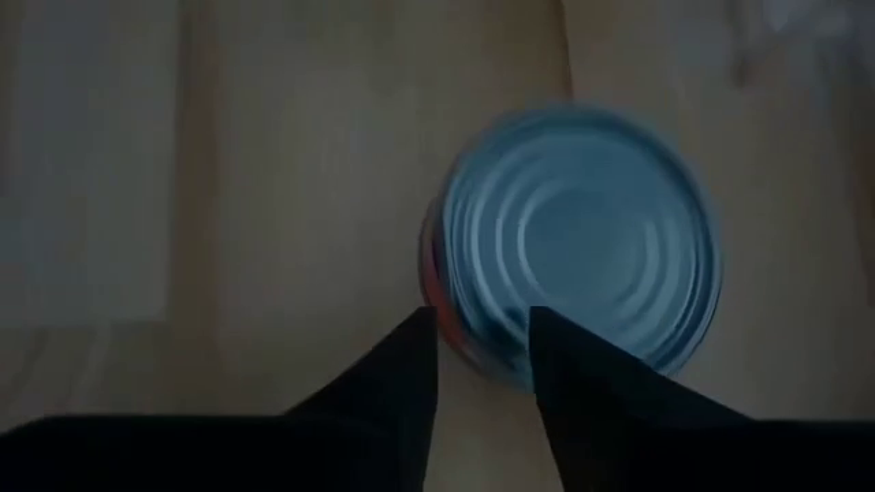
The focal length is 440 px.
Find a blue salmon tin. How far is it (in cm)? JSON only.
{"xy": [576, 233], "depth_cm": 11.5}
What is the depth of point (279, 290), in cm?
13.7
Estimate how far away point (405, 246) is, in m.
0.145
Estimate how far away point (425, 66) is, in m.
0.159
